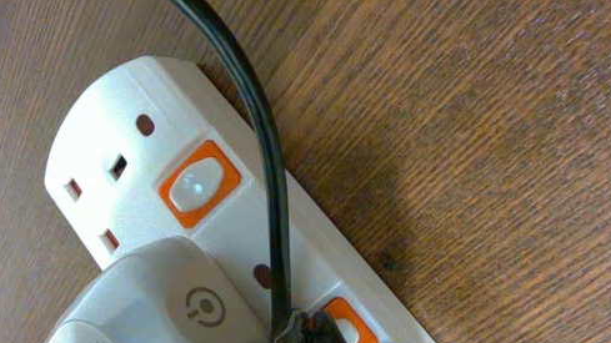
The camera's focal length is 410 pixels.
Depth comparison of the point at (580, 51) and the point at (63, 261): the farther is the point at (63, 261).
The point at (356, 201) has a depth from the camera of 116 mm.
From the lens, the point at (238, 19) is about 128 mm away.
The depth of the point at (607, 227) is 89 mm.
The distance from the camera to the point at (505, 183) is 98 mm.
